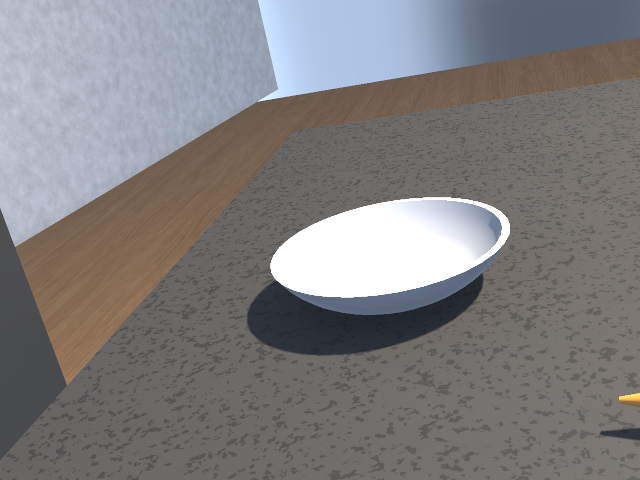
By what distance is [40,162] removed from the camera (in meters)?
3.334

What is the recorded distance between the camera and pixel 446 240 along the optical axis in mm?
328

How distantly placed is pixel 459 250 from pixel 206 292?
0.113 m

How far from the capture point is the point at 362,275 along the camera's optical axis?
1.048 feet

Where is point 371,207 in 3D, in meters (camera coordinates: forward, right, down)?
(0.347, 0.023, -0.014)

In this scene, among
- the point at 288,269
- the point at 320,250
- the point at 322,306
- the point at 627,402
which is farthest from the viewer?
the point at 320,250

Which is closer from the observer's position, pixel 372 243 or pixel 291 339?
pixel 291 339

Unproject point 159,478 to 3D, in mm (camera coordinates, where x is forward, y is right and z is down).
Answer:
(227, -47, 69)

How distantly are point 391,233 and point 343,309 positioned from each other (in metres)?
0.075

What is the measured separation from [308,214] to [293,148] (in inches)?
5.95

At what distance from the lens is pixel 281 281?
29.1cm

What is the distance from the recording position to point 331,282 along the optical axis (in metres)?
0.319

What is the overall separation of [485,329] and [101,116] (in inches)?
144.12

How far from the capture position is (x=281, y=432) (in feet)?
0.772

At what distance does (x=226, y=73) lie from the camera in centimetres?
477.6

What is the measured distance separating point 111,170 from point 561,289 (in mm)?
3656

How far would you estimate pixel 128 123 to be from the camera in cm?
388.8

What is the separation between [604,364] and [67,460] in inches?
6.61

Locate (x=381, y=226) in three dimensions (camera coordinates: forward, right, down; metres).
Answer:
(0.344, 0.027, -0.006)

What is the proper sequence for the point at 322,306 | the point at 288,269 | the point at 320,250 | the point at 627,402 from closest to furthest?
the point at 627,402, the point at 322,306, the point at 288,269, the point at 320,250

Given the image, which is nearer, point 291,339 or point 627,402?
point 627,402

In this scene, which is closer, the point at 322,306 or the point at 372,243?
the point at 322,306

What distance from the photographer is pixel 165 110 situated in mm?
4180
